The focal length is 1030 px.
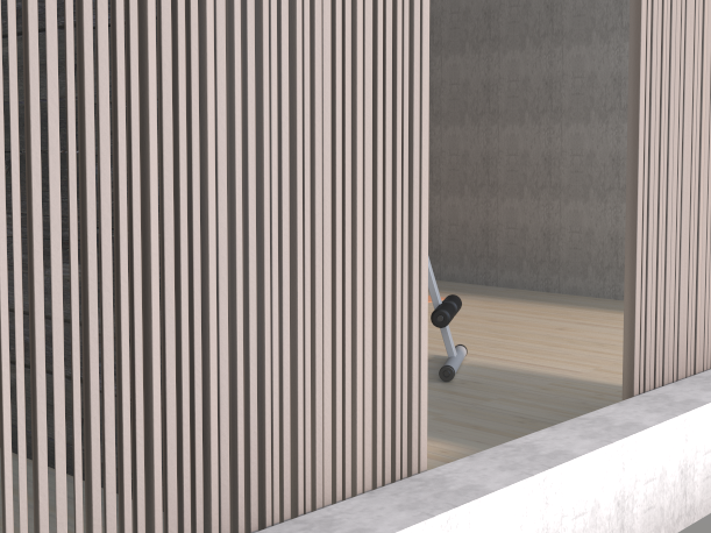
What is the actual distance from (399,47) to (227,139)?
46 cm

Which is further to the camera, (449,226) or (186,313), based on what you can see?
(449,226)

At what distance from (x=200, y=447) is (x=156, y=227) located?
39 centimetres

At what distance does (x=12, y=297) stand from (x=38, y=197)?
1778mm

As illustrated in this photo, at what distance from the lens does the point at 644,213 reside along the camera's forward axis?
2.90 meters

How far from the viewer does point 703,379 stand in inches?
122

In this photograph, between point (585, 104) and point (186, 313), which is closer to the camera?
point (186, 313)

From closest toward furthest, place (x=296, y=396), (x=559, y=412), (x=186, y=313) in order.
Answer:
(x=186, y=313) < (x=296, y=396) < (x=559, y=412)

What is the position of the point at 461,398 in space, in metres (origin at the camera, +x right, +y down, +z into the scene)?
(0.40, 0.50, 3.96)

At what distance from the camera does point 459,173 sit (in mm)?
7313

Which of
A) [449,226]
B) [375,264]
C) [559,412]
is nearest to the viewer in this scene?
[375,264]

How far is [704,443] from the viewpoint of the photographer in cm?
280

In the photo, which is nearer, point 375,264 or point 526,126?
point 375,264

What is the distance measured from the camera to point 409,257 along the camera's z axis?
219cm

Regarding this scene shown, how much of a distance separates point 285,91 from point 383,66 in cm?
29

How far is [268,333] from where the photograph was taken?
6.16ft

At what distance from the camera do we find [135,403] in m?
1.68

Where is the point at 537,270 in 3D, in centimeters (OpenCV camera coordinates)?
(122, 3, 694)

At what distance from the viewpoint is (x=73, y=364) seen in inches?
62.7

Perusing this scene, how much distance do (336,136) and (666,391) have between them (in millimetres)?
1461

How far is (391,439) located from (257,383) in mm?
400

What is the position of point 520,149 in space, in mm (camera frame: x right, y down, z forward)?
(1116, -791, 6941)

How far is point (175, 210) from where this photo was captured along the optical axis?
1754 millimetres
